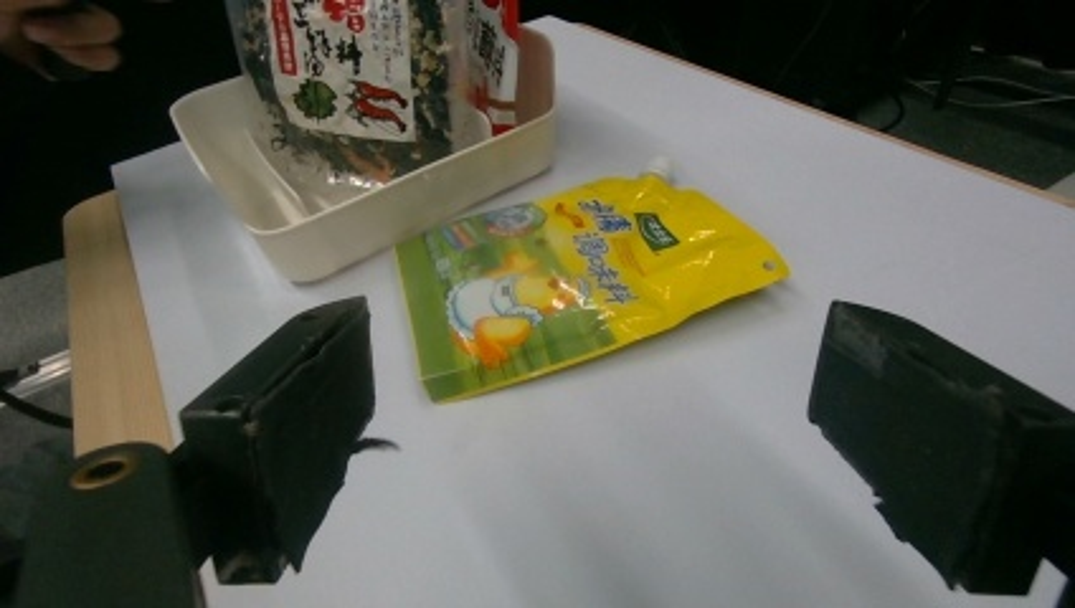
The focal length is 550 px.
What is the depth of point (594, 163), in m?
0.424
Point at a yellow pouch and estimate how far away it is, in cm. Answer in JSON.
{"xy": [581, 272], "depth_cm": 30.9}
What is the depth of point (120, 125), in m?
1.145
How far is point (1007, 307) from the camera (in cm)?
28.3
